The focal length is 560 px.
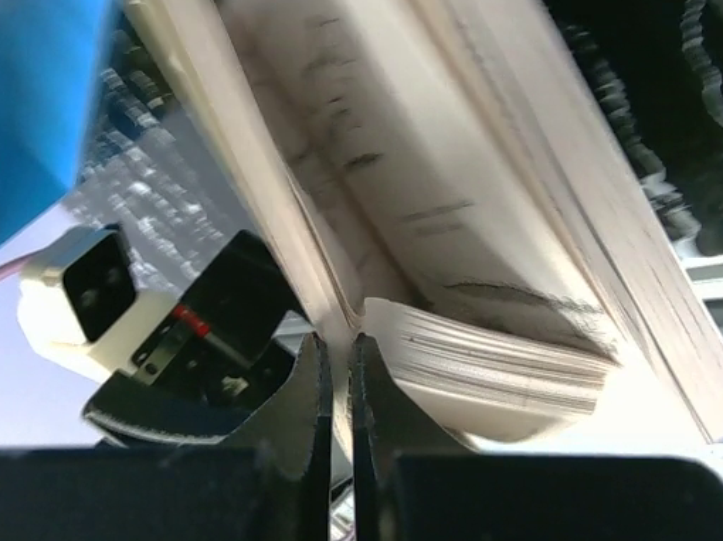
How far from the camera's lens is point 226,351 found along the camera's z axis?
0.898 ft

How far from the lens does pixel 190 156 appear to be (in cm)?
38.9

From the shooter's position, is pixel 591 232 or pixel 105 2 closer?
pixel 591 232

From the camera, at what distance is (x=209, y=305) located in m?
0.28

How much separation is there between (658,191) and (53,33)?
0.36 m

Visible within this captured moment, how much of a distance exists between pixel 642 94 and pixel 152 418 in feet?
0.66

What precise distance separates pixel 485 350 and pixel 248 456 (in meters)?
0.12

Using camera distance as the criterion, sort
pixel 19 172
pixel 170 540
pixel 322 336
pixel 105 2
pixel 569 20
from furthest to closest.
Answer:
pixel 19 172, pixel 105 2, pixel 569 20, pixel 322 336, pixel 170 540

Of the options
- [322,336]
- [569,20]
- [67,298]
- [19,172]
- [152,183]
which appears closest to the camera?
[322,336]

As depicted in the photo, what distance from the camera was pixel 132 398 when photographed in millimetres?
213

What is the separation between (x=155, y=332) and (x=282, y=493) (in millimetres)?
241

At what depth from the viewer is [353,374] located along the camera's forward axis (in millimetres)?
111

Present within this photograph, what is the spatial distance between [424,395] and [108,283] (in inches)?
6.89

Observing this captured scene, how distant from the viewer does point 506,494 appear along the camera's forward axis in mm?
32

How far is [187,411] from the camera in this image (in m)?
0.22

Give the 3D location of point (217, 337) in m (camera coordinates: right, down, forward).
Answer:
(-0.071, 0.033, 0.271)

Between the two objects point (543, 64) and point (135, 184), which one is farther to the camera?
point (135, 184)

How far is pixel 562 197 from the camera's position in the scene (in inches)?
5.74

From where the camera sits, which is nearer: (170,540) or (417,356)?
(170,540)

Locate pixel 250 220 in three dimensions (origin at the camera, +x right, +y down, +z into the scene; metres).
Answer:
(-0.082, -0.037, 0.406)

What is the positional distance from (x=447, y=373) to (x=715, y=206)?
10.6cm

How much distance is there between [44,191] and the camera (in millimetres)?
591

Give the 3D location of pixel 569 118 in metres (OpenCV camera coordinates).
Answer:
(0.053, -0.039, 0.144)
